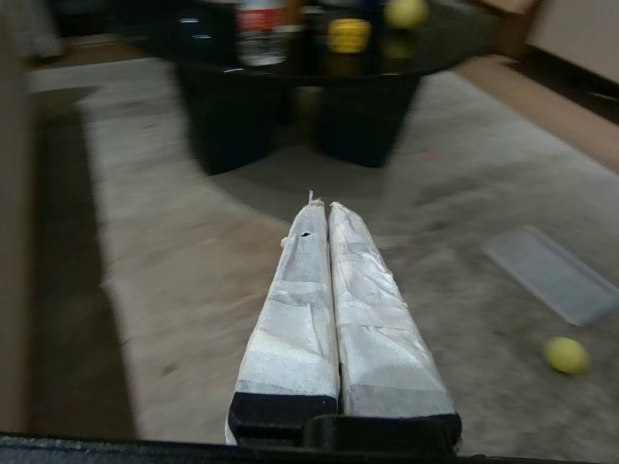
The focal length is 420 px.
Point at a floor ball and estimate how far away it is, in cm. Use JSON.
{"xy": [565, 356], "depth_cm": 78.5}
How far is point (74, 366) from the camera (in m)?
0.786
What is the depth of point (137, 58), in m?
1.787
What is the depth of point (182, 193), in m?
1.163
